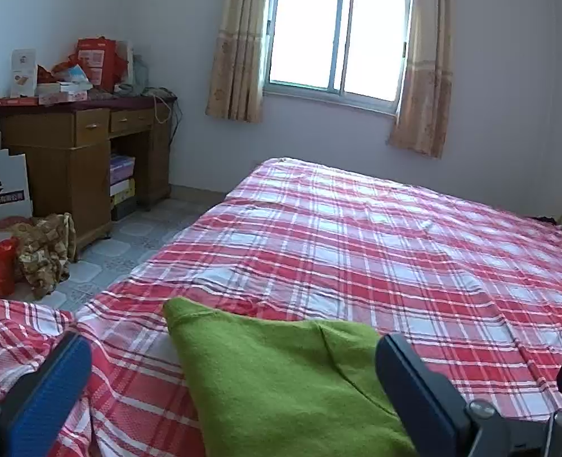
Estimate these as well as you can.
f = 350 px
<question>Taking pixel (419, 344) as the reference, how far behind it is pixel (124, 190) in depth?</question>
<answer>1.42 meters</answer>
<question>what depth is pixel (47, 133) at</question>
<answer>1.22 meters</answer>
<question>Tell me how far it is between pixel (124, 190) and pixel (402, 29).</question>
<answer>2.11 meters</answer>
